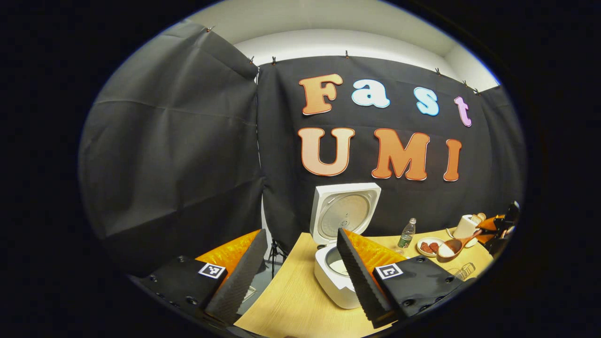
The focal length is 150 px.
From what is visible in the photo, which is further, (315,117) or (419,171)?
(315,117)

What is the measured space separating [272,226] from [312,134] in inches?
31.52

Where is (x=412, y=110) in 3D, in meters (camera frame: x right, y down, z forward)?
(0.688, -0.427, 0.670)

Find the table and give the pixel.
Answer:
[291, 300]

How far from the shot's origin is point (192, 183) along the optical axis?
465 mm

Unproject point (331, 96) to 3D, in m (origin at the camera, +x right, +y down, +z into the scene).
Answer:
(0.188, -0.540, 0.842)

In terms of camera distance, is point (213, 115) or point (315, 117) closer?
point (213, 115)

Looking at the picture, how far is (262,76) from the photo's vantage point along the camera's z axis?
95.7cm

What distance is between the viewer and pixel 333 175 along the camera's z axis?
2.912ft

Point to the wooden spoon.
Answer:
[453, 247]

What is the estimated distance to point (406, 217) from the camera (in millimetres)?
717

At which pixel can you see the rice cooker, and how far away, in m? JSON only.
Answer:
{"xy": [335, 277], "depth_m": 0.316}

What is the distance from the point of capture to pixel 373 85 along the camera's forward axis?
0.738 meters

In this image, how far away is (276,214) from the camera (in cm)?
104.2

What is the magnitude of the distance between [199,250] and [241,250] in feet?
1.950

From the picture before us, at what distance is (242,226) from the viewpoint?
0.762 meters

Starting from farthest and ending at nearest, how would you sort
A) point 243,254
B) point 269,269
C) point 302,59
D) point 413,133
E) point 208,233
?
point 269,269
point 302,59
point 413,133
point 208,233
point 243,254

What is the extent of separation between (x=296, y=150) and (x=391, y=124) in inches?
25.14

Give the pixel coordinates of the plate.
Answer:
(428, 248)

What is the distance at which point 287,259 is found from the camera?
0.576 metres

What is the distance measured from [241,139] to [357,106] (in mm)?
734
